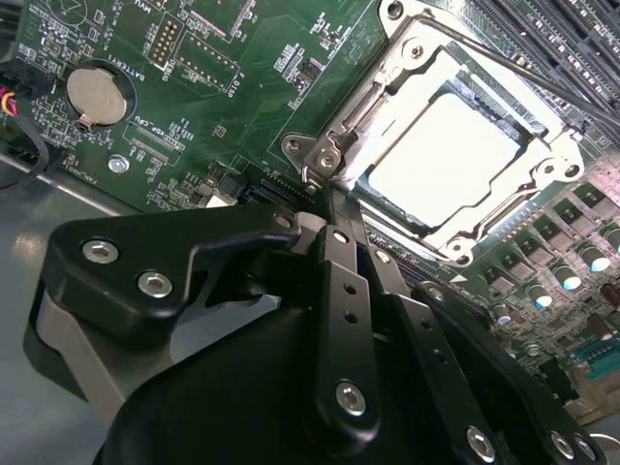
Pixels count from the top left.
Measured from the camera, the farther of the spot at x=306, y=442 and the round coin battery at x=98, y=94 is the round coin battery at x=98, y=94.
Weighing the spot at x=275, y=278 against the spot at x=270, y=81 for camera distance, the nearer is the spot at x=275, y=278.
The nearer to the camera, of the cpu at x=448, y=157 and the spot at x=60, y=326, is the spot at x=60, y=326.
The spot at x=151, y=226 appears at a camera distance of 8 centimeters.
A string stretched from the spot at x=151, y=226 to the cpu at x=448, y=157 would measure 11 centimeters.
